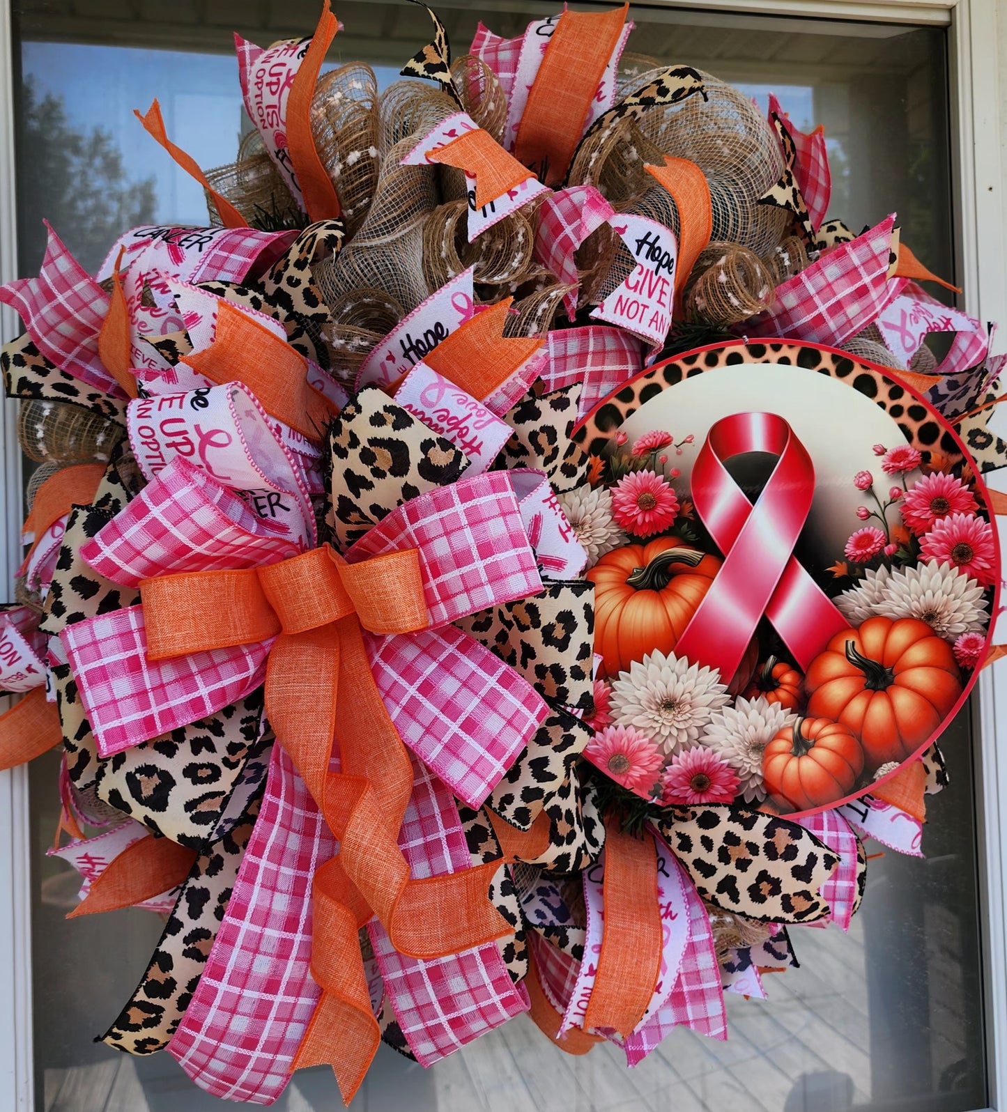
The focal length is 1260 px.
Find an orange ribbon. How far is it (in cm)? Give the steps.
Location: (363, 780)
Edges: (283, 561), (354, 1091)
Size in pixels = √((354 − 283)² + (1091 − 561)²) = 535 px
Physical size ≈ 31.1 cm
Distance from the camera = focal length × physical size ÷ size in pixels = 1260 × 31.1 ÷ 535 = 73.2 cm
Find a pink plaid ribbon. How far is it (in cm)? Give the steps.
Location: (454, 977)
Edges: (421, 764), (452, 1051)
Size in pixels = √((452 − 421)² + (1051 − 764)²) = 289 px
Physical size ≈ 18.2 cm
Distance from the camera = focal length × physical size ÷ size in pixels = 1260 × 18.2 ÷ 289 = 79.3 cm
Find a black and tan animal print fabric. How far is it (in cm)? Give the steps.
Location: (182, 949)
Edges: (130, 1053), (253, 802)
Size in pixels = √((253 − 130)² + (1053 − 802)²) = 280 px
Physical size ≈ 17.3 cm
Distance from the camera = focal length × physical size ÷ size in pixels = 1260 × 17.3 ÷ 280 = 77.8 cm
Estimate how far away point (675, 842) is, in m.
0.859
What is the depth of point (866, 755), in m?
0.876
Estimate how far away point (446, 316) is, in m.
0.772
